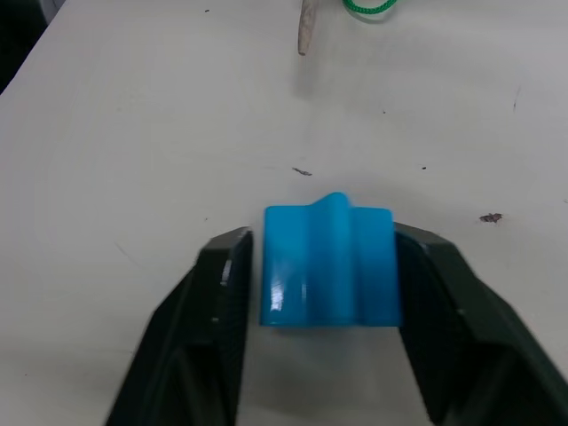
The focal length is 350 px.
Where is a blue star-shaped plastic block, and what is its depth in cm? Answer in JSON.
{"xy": [327, 264], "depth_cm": 7.9}
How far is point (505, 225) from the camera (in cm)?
10.6
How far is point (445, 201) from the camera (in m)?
0.107
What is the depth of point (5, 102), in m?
0.114
